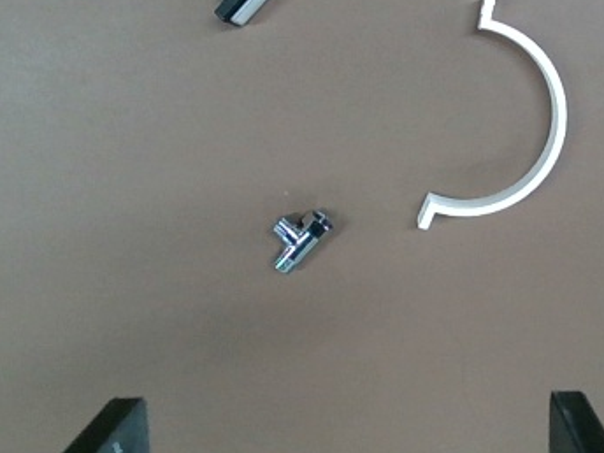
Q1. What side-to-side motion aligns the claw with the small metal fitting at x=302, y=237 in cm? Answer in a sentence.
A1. The lateral shift required before the jaws line up with the small metal fitting at x=302, y=237 is 6.7 centimeters left.

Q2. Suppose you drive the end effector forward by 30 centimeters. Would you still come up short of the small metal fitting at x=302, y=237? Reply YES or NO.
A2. YES

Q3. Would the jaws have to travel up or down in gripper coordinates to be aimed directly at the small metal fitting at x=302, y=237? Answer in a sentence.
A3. In gripper coordinates, pointing straight at the small metal fitting at x=302, y=237 requires the gripper to move down.

